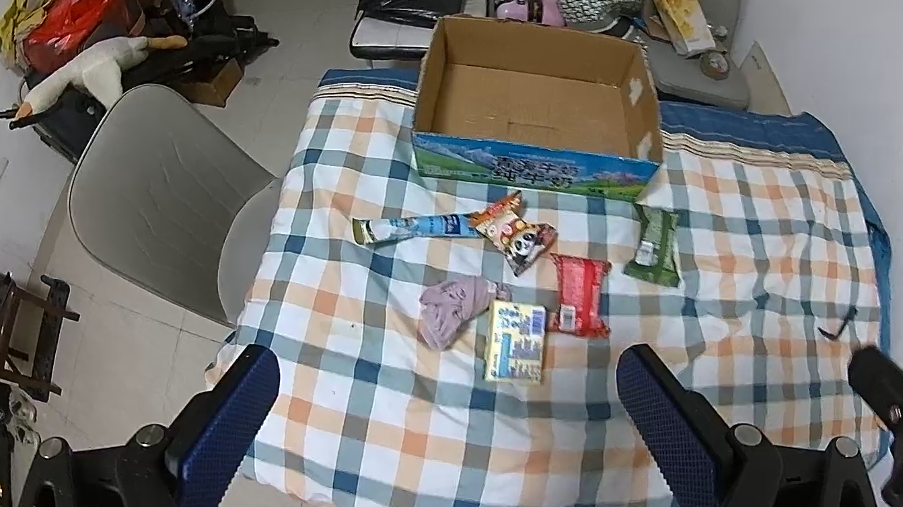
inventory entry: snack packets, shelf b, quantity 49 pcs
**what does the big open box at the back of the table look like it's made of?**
cardboard

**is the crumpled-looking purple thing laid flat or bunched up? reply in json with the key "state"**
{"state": "bunched up"}

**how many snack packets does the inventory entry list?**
49 pcs

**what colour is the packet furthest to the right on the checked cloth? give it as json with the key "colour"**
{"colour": "green"}

**I need to know which is nearer the camera, the purple cloth @ (453, 309) or the grey chair @ (167, 200).**
the purple cloth

**How far is the long blue sachet @ (410, 228) away from the grey chair @ (167, 200)?**
about 57.2 centimeters

**With the gripper opened to 8.6 centimeters, will the purple cloth @ (453, 309) fit between the fingers? (yes/no)**
yes

